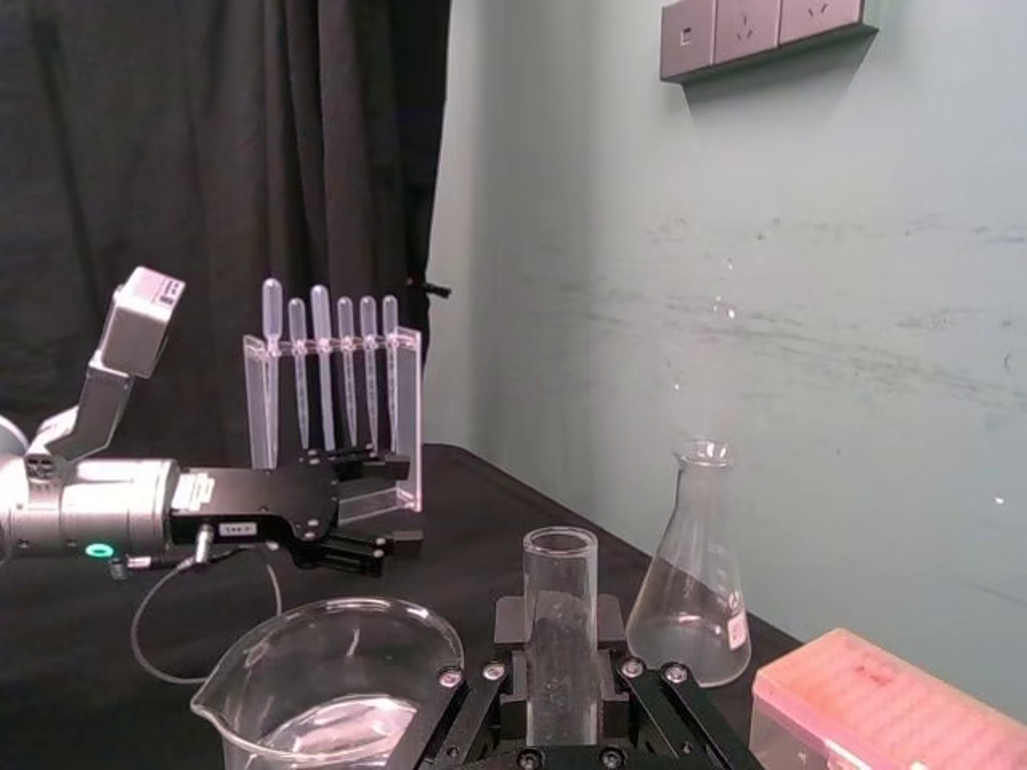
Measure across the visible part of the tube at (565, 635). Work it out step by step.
Actual size ≈ 1.6 cm
Edges: (526, 636), (595, 635)
Size in the image = √((595 - 526)² + (636 - 635)²) = 69 px
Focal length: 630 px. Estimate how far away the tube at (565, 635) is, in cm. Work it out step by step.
Distance from the camera = focal length × actual size / size in the image = 630 × 1.6 / 69 = 14.6 cm
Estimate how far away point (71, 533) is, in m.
0.347
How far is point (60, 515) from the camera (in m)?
0.345
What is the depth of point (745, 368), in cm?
79.0
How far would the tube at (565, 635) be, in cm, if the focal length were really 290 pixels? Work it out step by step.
Distance from the camera = focal length × actual size / size in the image = 290 × 1.6 / 69 = 6.7 cm
